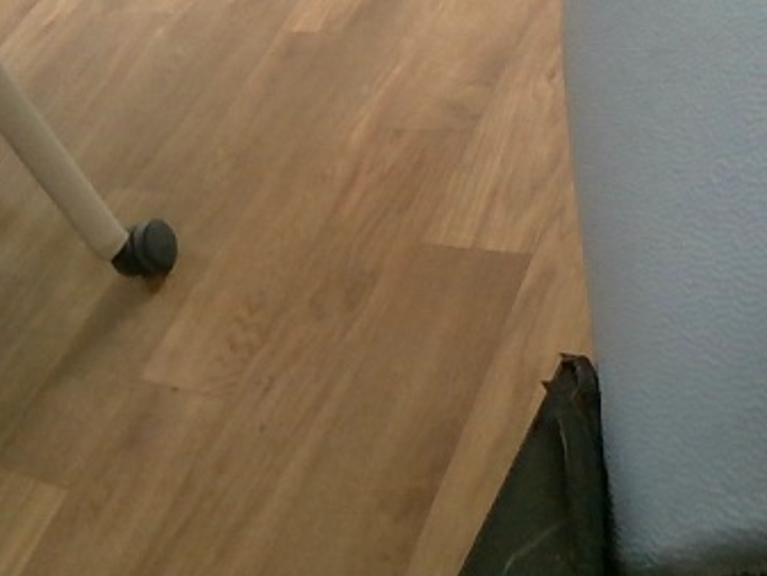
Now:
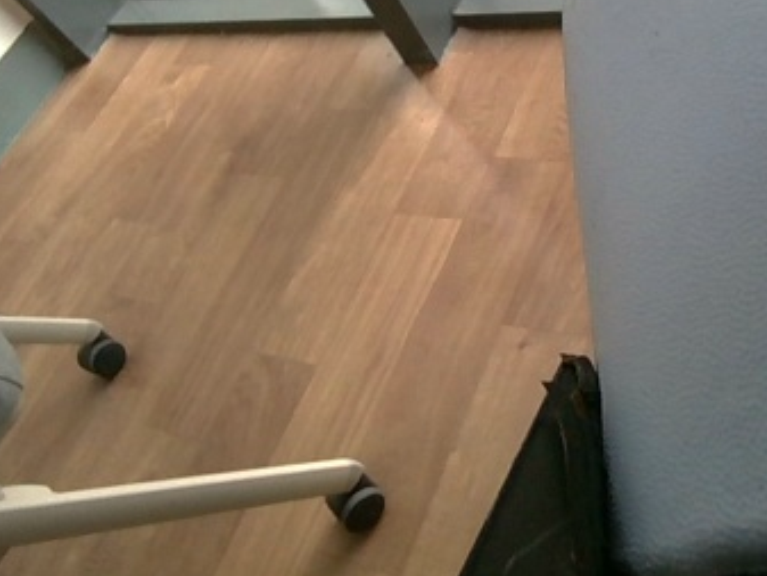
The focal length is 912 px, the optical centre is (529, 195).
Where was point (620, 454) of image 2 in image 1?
on the gripper
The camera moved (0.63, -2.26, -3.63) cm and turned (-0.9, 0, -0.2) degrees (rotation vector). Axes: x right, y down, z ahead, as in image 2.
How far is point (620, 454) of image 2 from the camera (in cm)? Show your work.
Match in image 1: it moves with the camera, so can't triangulate
Depth by eye ≈ 7.3 cm
